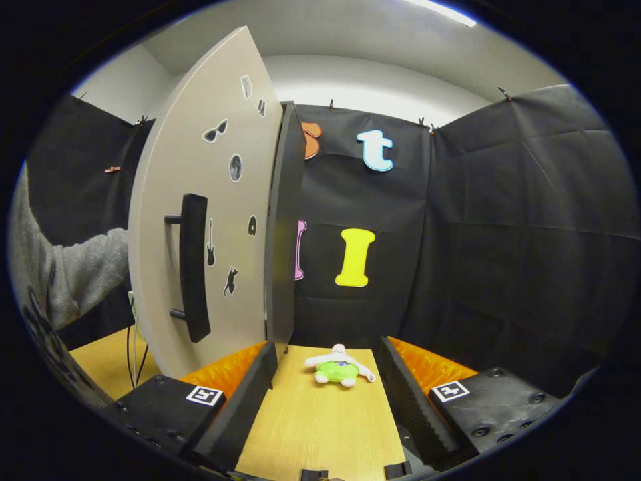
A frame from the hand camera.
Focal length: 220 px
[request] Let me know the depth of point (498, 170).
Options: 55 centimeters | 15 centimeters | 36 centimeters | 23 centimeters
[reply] 55 centimeters
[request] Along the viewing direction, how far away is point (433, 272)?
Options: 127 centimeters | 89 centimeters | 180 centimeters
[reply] 89 centimeters
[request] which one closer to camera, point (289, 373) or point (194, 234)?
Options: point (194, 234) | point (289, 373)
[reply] point (194, 234)
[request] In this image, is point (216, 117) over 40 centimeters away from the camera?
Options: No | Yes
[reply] No
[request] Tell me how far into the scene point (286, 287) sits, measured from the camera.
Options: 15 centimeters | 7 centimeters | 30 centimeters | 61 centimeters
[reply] 61 centimeters
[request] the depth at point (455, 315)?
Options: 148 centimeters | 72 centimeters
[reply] 72 centimeters
